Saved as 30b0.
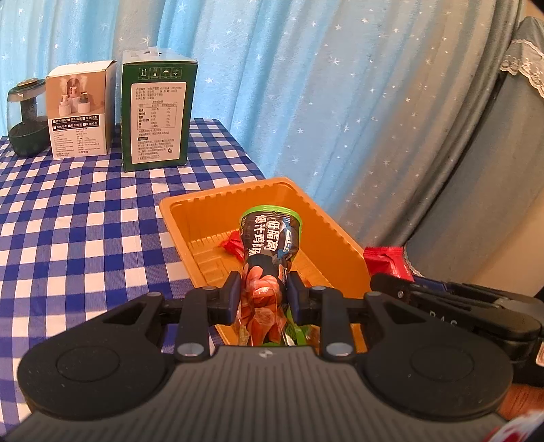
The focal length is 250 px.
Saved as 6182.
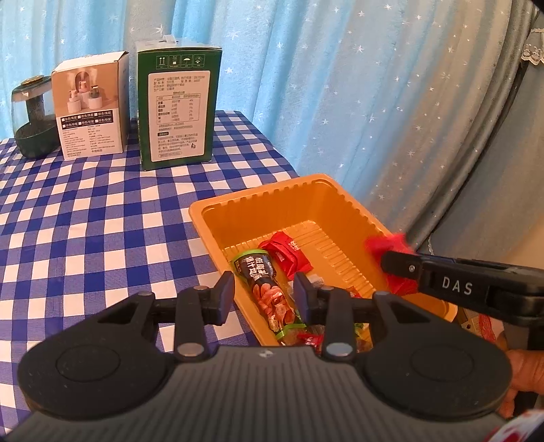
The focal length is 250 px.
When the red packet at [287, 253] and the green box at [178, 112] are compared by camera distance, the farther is the green box.
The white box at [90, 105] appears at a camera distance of 33.9 cm.
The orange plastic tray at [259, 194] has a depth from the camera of 30.9 cm.
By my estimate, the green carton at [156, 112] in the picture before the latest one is 37.7 cm from the camera.
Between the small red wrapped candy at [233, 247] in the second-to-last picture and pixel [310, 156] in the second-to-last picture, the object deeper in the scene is pixel [310, 156] in the second-to-last picture.
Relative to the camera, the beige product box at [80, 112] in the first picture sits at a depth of 36.4 cm.
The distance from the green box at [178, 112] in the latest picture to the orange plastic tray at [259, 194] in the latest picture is 18.8 cm.
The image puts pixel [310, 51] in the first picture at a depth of 63.2 cm.
